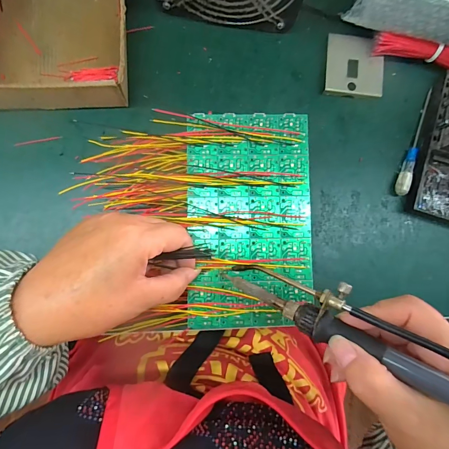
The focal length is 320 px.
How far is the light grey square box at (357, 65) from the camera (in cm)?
34.8
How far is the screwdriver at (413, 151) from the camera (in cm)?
34.3
